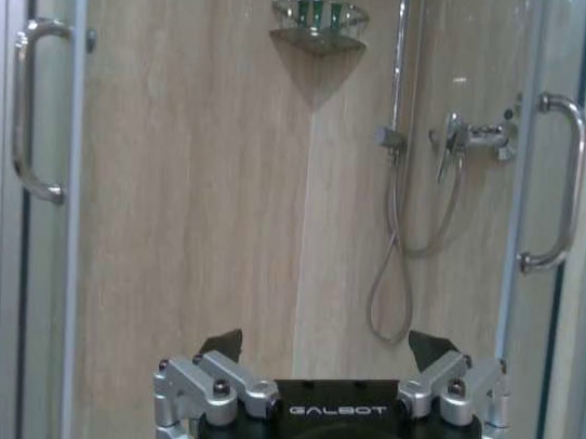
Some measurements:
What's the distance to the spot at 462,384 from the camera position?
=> Maybe 13.1 centimeters.
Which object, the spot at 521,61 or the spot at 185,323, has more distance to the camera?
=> I'd go with the spot at 185,323.
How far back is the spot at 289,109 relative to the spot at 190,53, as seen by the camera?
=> The gap is 21.3 centimeters.
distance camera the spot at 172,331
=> It's 93.8 centimeters away.
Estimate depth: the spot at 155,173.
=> Close to 87.5 centimeters.
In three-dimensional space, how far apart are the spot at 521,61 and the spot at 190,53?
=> Roughly 77.0 centimeters in a straight line.
